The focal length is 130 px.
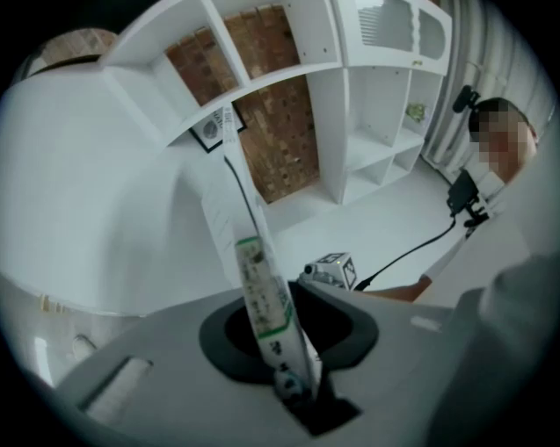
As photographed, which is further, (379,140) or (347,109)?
(379,140)

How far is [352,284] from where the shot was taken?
0.736 ft

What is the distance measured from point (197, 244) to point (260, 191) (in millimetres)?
701

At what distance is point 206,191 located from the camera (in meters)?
0.387

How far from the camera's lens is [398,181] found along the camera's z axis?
1053 mm

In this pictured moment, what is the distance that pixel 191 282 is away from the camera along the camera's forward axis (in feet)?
0.688

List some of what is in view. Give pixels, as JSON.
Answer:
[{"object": "book", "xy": [263, 298]}]

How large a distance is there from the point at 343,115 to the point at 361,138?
1.164 feet

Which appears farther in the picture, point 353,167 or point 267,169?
point 267,169

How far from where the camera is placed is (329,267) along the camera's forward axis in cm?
23.1

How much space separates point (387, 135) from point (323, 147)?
342mm

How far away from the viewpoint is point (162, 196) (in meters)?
0.211

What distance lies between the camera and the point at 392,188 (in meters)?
1.050

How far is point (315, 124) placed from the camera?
0.544m

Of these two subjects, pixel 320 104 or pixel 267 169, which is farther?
pixel 267 169

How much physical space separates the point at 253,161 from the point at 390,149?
73.7 centimetres

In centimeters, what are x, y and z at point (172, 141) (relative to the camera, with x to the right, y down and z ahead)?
(-30.6, -22.9, 27.8)

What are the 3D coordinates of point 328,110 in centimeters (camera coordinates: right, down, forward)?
(17.9, -42.2, 38.3)
